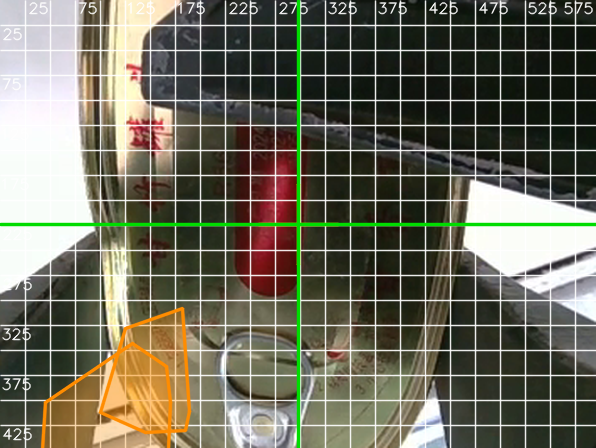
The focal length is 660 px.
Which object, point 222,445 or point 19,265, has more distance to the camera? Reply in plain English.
Between point 19,265 and point 222,445, the one that lies farther from the camera is point 19,265.
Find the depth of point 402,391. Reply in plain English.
Seen from the camera, point 402,391 lies at a depth of 13.5 centimetres.
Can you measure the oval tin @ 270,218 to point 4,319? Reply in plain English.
A string stretched from the oval tin @ 270,218 to point 4,319 would measure 5.2 centimetres.
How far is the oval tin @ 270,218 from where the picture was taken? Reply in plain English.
The camera sees the oval tin @ 270,218 at a depth of 12.8 centimetres.
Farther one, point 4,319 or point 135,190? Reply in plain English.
Of point 4,319 and point 135,190, the more distant from the viewpoint is point 135,190.
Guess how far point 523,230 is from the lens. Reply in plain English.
The camera sees point 523,230 at a depth of 31.9 centimetres.
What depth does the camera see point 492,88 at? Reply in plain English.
Point 492,88 appears at a camera distance of 9.5 centimetres.
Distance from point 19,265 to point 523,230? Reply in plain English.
From point 523,230 to point 19,265 it is 22.8 centimetres.
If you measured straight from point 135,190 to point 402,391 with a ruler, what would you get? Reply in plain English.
The actual distance between point 135,190 and point 402,391 is close to 6.7 centimetres.
